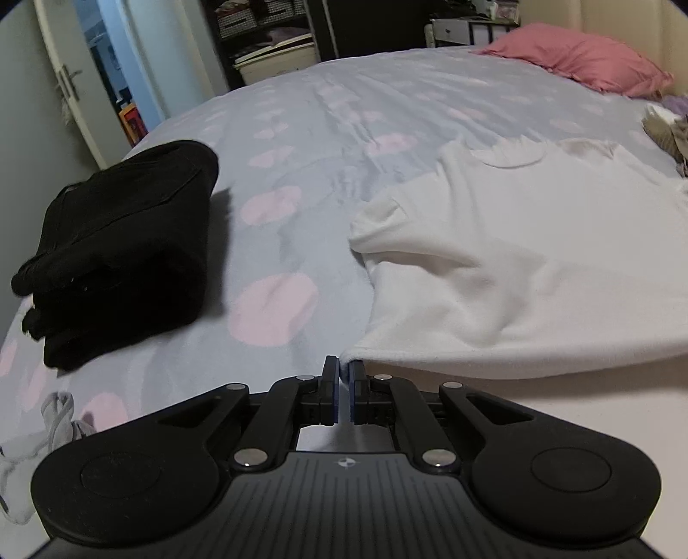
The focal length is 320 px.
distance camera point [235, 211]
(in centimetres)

I'd estimate 34.3 centimetres.

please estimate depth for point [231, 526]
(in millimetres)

Looks like 41 millimetres.

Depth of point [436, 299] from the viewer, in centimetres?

Estimated at 17.7 centimetres.

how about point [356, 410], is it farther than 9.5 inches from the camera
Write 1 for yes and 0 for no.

0

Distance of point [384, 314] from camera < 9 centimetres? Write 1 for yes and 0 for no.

0

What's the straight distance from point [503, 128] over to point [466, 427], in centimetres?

That's roughly 46.4 centimetres.

